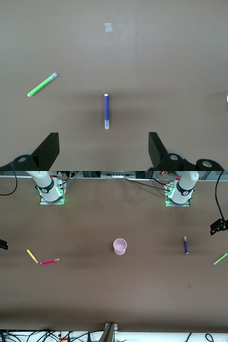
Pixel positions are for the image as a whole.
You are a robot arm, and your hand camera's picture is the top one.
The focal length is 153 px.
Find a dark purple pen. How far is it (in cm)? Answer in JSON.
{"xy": [106, 110], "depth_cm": 55.4}
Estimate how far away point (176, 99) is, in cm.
55.4
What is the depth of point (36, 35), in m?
0.53
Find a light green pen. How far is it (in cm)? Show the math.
Position in the image: (42, 85)
Edges: (28, 96), (56, 73)
Size in pixels = √((56 - 28)² + (96 - 73)²) = 36 px
Physical size ≈ 13.6 cm
Distance = focal length · physical size / size in pixels = 153 · 13.6 / 36 = 57.8 cm
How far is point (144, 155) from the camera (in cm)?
58.8
